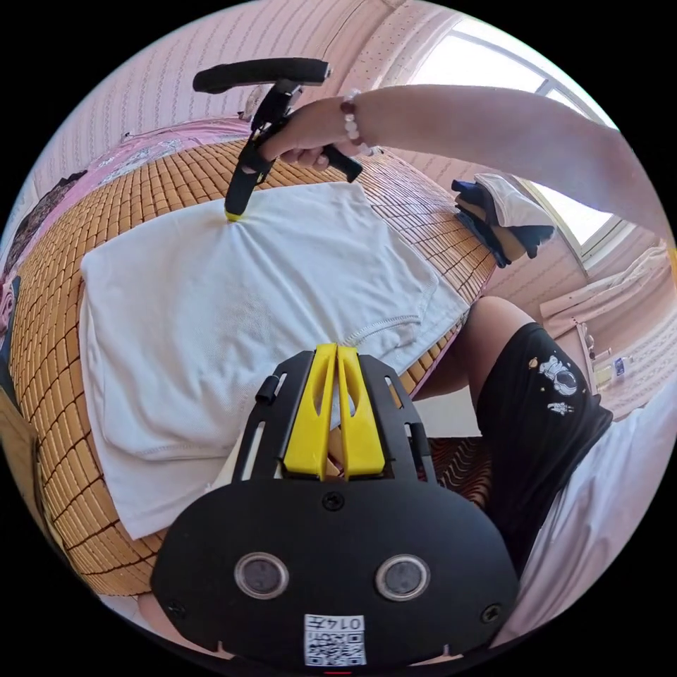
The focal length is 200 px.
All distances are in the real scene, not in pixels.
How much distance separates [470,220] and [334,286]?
702 mm

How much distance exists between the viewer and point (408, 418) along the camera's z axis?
77 millimetres

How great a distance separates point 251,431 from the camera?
6.9cm

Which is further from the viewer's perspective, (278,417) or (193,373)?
(193,373)

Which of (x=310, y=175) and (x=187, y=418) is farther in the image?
(x=310, y=175)

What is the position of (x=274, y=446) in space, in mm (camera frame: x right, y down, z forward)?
(-24, 36, 64)

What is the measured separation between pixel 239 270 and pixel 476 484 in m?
0.428

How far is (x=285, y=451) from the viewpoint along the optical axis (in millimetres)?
64

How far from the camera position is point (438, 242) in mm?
394

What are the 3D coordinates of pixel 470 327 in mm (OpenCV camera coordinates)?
(254, -36, 342)

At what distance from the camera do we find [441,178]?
1.108m

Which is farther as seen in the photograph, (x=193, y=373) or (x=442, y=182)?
(x=442, y=182)

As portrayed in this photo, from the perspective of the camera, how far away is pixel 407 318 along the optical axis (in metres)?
0.241

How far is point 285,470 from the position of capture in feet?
0.199

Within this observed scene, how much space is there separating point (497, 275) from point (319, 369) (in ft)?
6.088

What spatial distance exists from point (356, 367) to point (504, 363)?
0.293 m

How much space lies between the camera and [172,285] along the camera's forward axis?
158 mm

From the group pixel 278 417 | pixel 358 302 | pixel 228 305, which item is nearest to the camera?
pixel 278 417

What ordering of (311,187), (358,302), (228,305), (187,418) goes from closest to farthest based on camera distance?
(187,418) < (228,305) < (358,302) < (311,187)

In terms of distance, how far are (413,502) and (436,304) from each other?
288 mm

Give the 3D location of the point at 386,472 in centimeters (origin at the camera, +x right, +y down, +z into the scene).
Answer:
(1.5, 4.4, 6.0)

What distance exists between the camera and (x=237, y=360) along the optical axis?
157mm

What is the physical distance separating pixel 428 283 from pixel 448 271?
10.4cm
